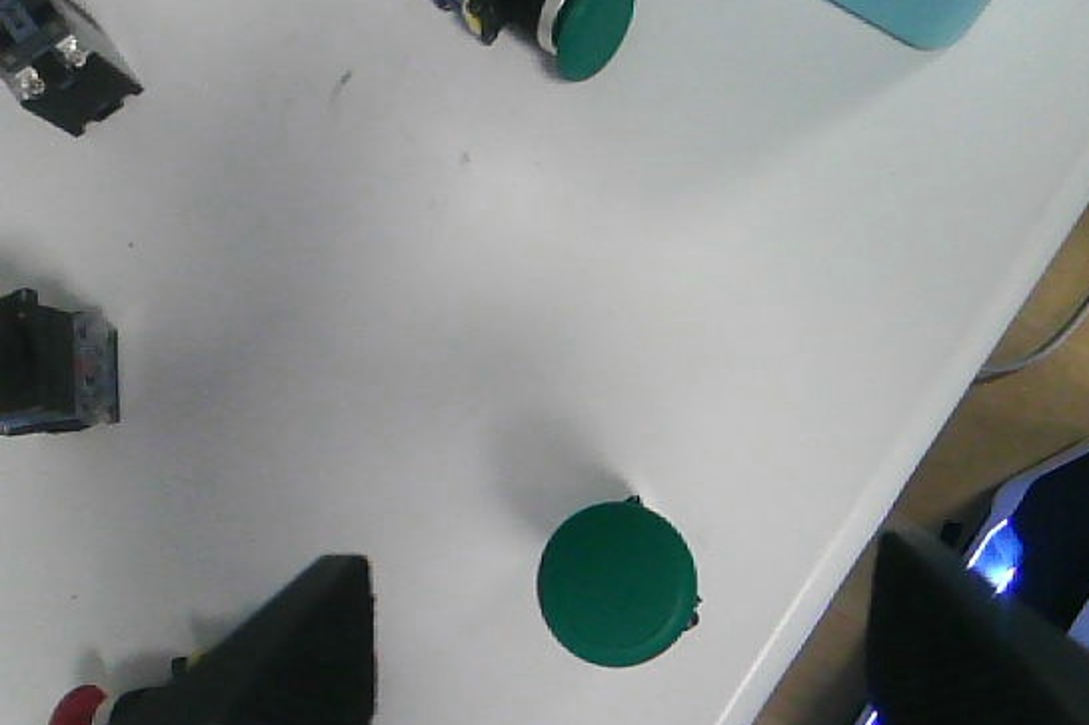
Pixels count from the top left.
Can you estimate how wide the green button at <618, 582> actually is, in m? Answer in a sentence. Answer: The green button at <618, 582> is approximately 0.037 m in width.
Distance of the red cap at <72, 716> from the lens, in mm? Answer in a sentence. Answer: The red cap at <72, 716> sits 280 mm from the camera.
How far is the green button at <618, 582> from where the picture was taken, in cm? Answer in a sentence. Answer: The distance between the lens and the green button at <618, 582> is 23.0 cm.
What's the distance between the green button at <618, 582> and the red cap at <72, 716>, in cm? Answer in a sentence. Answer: A string stretched from the green button at <618, 582> to the red cap at <72, 716> would measure 17.1 cm.
